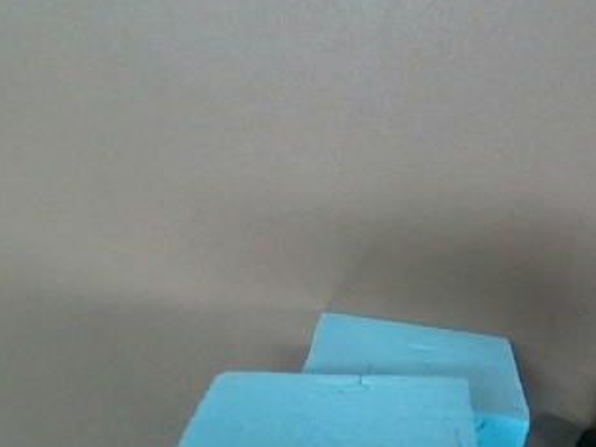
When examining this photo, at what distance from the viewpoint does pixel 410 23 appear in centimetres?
21.8

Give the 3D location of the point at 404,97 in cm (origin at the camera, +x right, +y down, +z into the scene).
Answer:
(3.3, -3.8, 22.3)

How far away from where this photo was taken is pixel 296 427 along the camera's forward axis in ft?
0.537

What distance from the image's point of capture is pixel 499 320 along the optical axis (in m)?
0.234

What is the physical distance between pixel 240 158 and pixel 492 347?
0.099 meters

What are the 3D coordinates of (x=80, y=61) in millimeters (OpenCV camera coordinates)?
(-65, -49, 238)

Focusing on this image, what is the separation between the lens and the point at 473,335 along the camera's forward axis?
234 millimetres

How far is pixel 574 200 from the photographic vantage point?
22.1 cm

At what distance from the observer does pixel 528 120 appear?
8.57 inches

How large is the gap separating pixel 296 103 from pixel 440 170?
0.160 ft

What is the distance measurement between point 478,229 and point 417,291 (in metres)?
0.029

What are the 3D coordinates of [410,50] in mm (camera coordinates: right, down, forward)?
(34, -51, 219)

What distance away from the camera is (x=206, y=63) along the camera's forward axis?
0.759 feet

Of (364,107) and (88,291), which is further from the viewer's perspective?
(88,291)

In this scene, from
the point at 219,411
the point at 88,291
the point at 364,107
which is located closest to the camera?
the point at 219,411

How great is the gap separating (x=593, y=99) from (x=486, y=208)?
46 millimetres

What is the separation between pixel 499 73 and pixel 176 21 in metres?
0.098

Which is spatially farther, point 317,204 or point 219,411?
point 317,204

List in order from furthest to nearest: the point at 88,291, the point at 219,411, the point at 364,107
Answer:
the point at 88,291, the point at 364,107, the point at 219,411

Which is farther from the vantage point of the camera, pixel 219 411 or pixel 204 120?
pixel 204 120

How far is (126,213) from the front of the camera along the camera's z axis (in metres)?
0.247

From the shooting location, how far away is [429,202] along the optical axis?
229 mm

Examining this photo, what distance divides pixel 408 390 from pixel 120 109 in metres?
0.127
